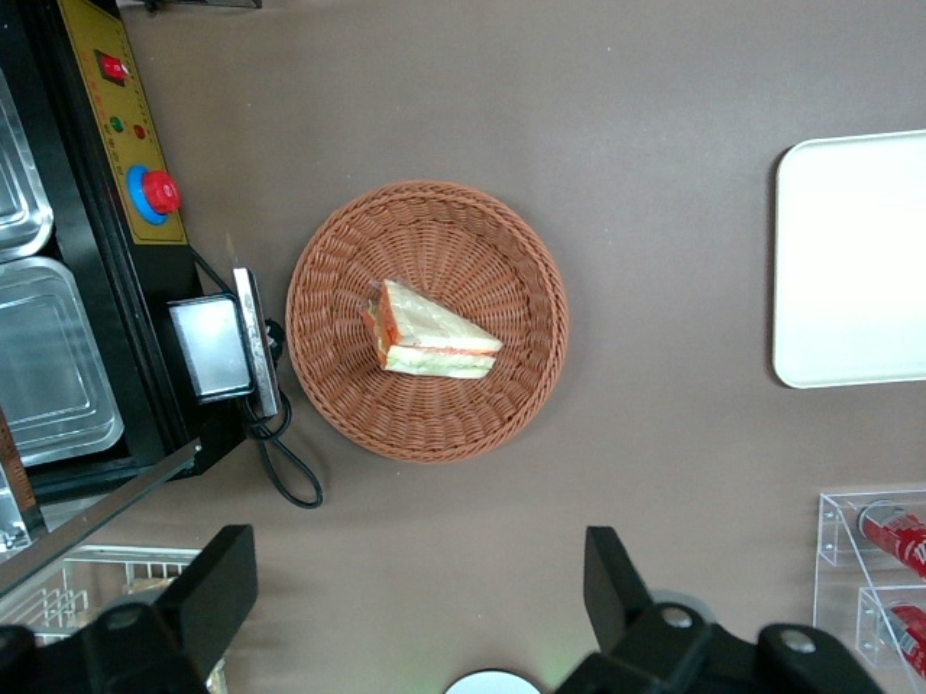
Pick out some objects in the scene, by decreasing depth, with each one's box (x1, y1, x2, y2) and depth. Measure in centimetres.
1. white wire basket: [0, 545, 227, 694]; 69.9 cm
2. clear plastic container: [813, 484, 926, 694]; 67.2 cm
3. red soda can: [858, 500, 926, 580]; 62.8 cm
4. white rectangular tray: [773, 130, 926, 387]; 60.1 cm
5. round wicker basket: [286, 181, 569, 463]; 59.9 cm
6. wrapped sandwich: [363, 279, 502, 379]; 50.7 cm

